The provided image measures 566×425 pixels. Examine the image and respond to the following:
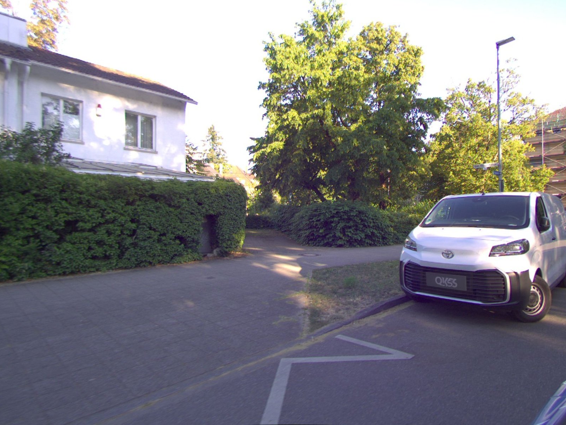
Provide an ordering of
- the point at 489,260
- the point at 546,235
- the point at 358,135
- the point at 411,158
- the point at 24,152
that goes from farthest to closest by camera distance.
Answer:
1. the point at 411,158
2. the point at 358,135
3. the point at 24,152
4. the point at 546,235
5. the point at 489,260

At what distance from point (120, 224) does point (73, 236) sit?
1.25 m

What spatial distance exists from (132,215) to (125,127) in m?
6.80

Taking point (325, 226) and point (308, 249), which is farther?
point (325, 226)

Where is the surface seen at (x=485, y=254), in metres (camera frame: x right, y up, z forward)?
(2.75, -0.55, 4.69)

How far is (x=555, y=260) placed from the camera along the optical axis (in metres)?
5.62

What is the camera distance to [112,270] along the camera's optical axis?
863 cm

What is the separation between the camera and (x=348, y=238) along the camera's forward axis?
15410 mm

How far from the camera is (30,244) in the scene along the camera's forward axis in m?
7.48

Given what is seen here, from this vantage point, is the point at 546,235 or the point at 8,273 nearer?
the point at 546,235

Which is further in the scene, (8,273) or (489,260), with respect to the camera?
(8,273)

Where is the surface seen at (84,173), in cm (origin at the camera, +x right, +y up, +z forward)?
(-524, 99, 943)

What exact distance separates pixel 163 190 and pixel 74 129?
637 cm

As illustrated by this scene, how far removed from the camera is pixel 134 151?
14.6 metres

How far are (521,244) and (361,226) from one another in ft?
35.2

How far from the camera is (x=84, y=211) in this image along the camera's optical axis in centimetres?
832

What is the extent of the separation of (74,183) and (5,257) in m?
1.93

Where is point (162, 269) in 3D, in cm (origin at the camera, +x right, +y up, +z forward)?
(-296, -135, 872)

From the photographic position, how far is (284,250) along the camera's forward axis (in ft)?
42.2

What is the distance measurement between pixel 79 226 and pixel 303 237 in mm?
10493

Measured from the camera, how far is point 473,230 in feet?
16.9

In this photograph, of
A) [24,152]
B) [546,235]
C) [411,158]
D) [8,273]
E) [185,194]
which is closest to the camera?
[546,235]

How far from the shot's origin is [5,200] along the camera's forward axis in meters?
7.26
